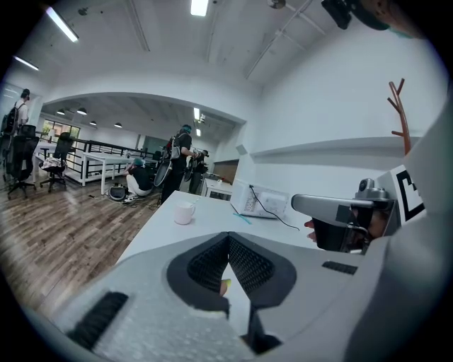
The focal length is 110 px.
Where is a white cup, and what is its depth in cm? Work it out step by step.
Location: (185, 211)
Endpoints: (174, 210), (193, 215)
Apparent size = sqrt((193 - 174)**2 + (215 - 210)**2) = 20 px
Actual size ~ 9.1 cm
Distance from the camera = focal length * actual size / apparent size = 110 * 9.1 / 20 = 50.0 cm
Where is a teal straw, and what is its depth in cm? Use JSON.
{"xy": [241, 218], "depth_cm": 74.6}
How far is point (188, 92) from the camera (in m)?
1.625
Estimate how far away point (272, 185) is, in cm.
135.3
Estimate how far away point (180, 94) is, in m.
1.593
